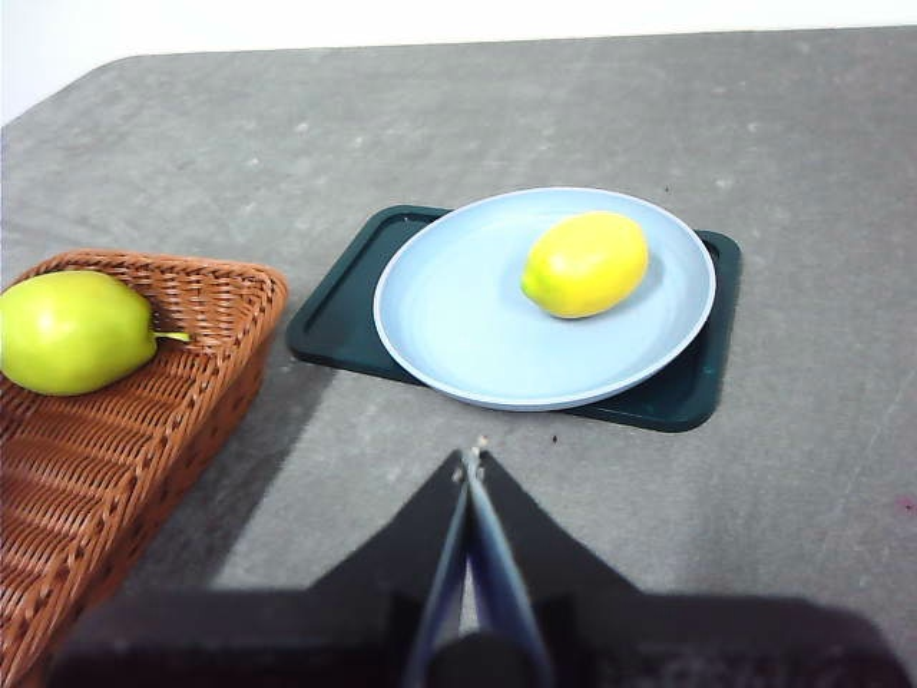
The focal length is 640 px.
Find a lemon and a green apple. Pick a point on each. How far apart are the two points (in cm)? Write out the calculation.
Lemon: at (586, 264), depth ≈ 34.8 cm
Green apple: at (73, 330), depth ≈ 35.8 cm
Offset in the image plane ≈ 28.4 cm
Depth offset = 35.8 - 34.8 = 1.0 cm
Distance = sqrt(offset in the image plane^2 + depth offset^2) = sqrt(28.4^2 + 1.0^2) = 28.4 cm
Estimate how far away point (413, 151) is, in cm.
58.7
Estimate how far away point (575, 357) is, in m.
0.36
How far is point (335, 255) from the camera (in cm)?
48.9
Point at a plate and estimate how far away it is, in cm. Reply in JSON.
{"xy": [460, 336], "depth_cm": 39.1}
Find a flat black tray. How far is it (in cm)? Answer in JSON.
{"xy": [333, 308], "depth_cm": 43.7}
